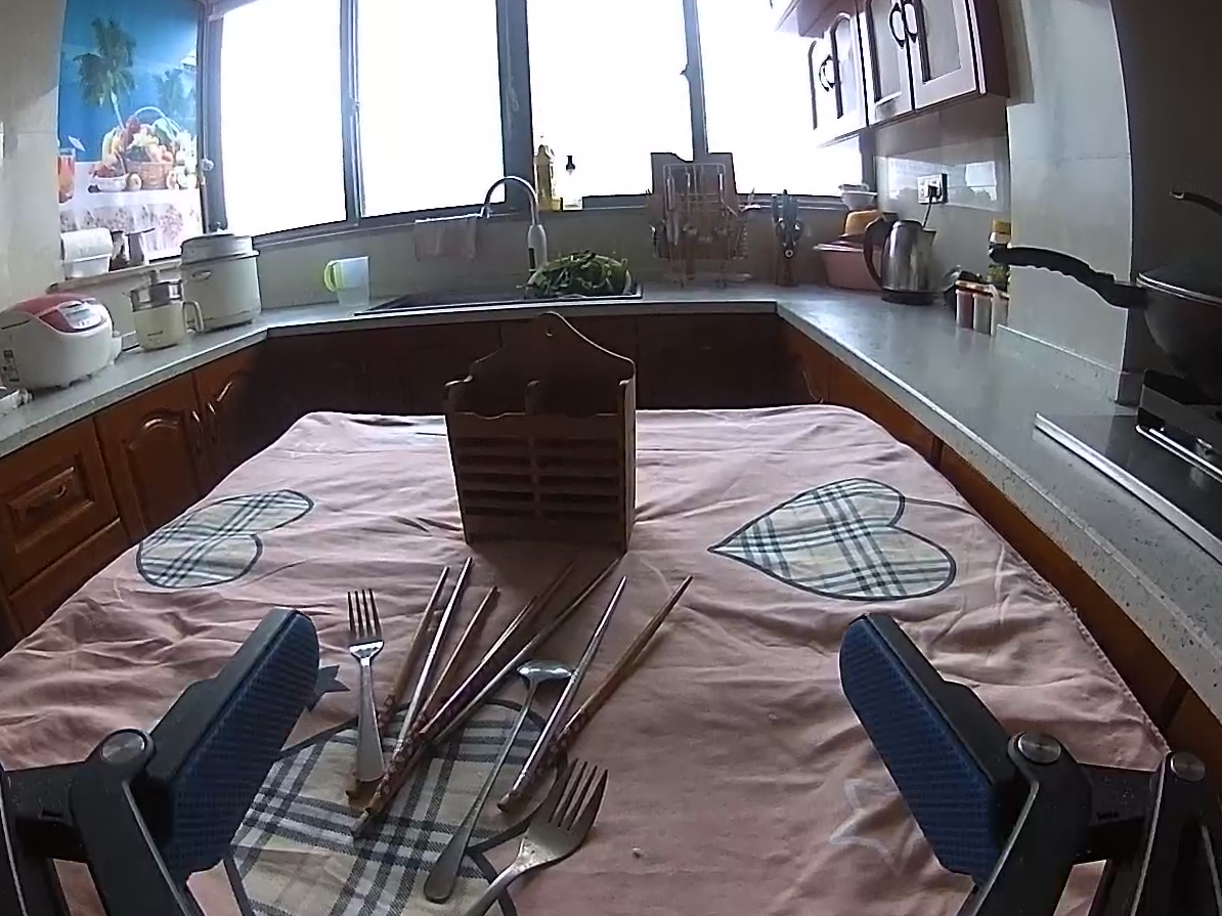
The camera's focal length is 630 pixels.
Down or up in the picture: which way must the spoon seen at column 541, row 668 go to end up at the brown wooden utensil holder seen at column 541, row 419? Up.
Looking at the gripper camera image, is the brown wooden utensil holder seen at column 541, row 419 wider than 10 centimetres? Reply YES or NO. YES.
